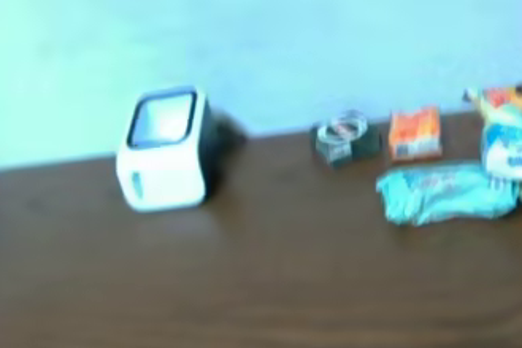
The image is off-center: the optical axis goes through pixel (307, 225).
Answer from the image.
> I need the 3D location of the teal packet in the camera's coordinate frame (x right, y down, z forward). What is it in cm?
(9.9, -2.5, 41.7)
> so where's the white barcode scanner relative to the camera? x, y, z please, in cm, axes x right, y down, z forward.
(-13.8, -6.8, 50.0)
